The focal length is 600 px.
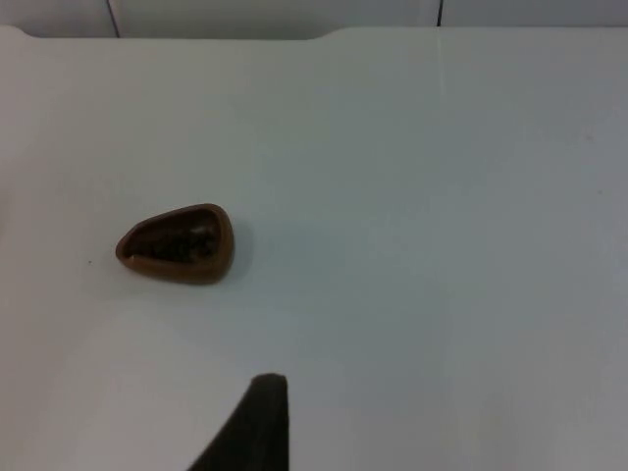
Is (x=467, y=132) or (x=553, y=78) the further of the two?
(x=553, y=78)

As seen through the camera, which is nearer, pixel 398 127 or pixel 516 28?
pixel 398 127

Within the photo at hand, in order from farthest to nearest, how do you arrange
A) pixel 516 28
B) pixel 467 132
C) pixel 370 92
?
pixel 516 28
pixel 370 92
pixel 467 132

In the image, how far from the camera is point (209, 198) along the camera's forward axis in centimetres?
54.8

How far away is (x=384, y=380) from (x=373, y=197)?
18.3 centimetres

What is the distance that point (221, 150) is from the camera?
59.0 cm

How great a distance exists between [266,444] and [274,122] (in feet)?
1.813

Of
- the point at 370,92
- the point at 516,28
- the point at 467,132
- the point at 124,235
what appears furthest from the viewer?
the point at 516,28

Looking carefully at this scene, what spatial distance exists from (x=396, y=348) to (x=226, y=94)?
13.97 inches

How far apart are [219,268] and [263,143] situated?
17.3cm

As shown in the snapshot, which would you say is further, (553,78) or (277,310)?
(553,78)

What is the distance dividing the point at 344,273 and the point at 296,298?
0.046 metres

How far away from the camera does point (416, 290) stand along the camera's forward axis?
0.473 m

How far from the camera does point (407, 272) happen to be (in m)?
0.486

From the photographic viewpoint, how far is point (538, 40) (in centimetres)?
69.4

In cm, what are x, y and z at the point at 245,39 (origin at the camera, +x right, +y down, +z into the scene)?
(-8.4, -26.7, 75.3)

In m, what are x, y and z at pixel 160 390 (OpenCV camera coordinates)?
(-0.108, 0.098, 0.426)

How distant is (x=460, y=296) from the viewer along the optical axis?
1.537ft

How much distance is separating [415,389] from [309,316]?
0.319 feet

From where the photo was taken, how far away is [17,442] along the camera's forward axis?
406mm

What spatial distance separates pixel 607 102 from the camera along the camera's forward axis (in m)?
0.616

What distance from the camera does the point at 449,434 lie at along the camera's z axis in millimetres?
398

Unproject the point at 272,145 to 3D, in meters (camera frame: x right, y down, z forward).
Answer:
(-0.040, -0.106, 0.592)
